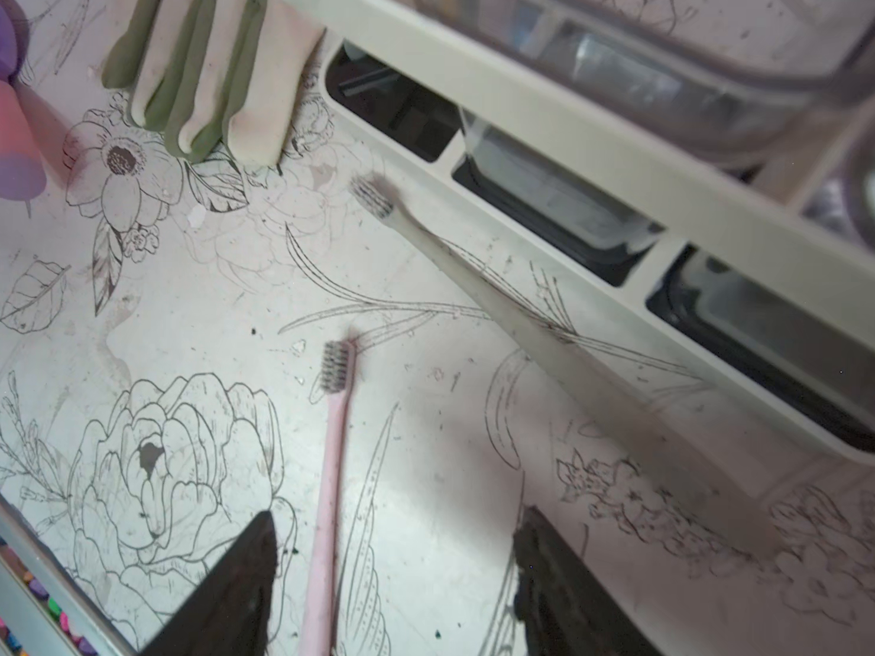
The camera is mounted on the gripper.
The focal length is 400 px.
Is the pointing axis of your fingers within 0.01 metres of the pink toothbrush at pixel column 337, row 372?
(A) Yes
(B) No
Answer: (B)
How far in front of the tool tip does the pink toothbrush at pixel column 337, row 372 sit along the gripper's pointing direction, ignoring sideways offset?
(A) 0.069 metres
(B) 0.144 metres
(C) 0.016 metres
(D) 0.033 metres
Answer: (A)
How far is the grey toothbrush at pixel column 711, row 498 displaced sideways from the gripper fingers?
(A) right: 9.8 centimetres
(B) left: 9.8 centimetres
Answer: (A)
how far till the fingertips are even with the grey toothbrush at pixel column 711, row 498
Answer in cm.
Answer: 2.5 centimetres
